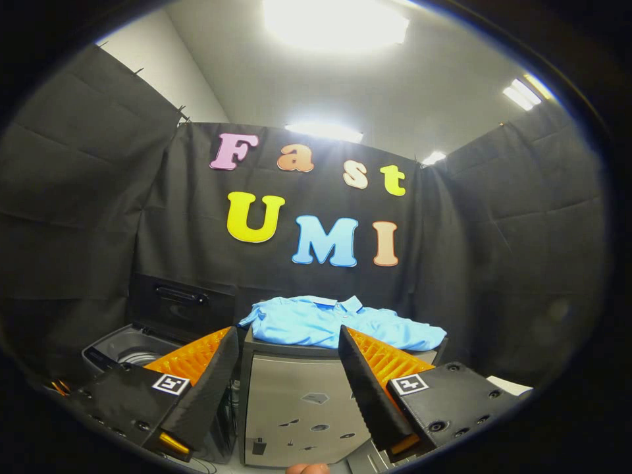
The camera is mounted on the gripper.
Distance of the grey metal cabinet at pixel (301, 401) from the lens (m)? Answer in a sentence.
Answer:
The range from the camera to the grey metal cabinet at pixel (301, 401) is 0.253 meters.
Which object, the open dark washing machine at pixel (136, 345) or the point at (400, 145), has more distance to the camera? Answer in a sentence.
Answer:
Given the open dark washing machine at pixel (136, 345) and the point at (400, 145), the farther one from the lens is the point at (400, 145).
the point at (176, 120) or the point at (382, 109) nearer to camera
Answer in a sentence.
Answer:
Measured from the camera, the closer of the point at (176, 120) and the point at (382, 109) is the point at (176, 120).
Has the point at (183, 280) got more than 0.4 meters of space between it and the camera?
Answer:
yes
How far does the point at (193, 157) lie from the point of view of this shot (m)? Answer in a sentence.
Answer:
The distance from the camera to the point at (193, 157) comes out to 1.084 meters.
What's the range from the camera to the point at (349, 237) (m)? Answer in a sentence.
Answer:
The image puts the point at (349, 237) at a depth of 1.253 meters.
